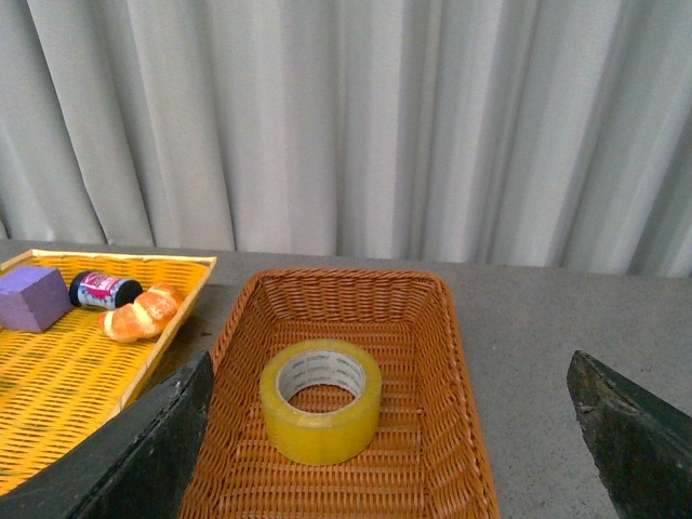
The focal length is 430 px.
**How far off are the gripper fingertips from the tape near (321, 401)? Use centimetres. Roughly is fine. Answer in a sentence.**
The Euclidean distance from the gripper fingertips to the tape near (321, 401) is 36 cm.

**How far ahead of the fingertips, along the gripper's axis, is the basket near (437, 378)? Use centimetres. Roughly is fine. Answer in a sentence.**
The forward offset of the basket near (437, 378) from the gripper's fingertips along the gripper's pointing direction is 23 cm.

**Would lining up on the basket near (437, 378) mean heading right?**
yes

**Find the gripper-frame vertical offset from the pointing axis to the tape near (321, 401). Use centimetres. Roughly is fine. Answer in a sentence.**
The TCP, moving up or down in the tool frame to center on the tape near (321, 401), needs to go 27 cm down.

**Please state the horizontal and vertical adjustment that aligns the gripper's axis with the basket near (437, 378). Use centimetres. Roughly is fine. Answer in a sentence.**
In gripper coordinates, pointing the fingers straight at the basket near (437, 378) calls for a shift of 8 cm to the right and 24 cm down.

